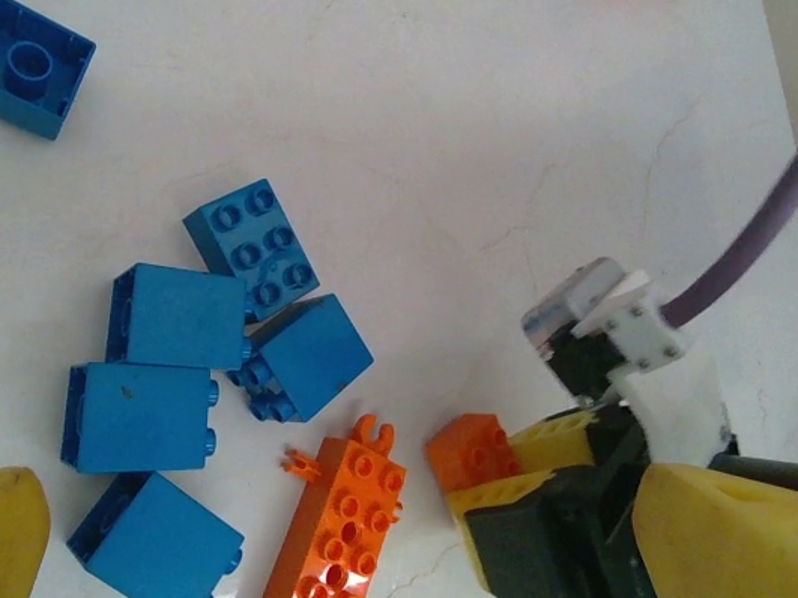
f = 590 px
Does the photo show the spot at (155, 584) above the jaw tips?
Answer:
Nope.
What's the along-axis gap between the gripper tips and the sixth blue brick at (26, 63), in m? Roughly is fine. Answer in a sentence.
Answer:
Moving straight along its axis, the tool tip reaches the level of the sixth blue brick at (26, 63) after 0.13m.
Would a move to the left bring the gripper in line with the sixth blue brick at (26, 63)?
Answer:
yep
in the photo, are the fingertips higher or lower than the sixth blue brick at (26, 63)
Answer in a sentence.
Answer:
In the photo, the fingertips appear lower than the sixth blue brick at (26, 63).
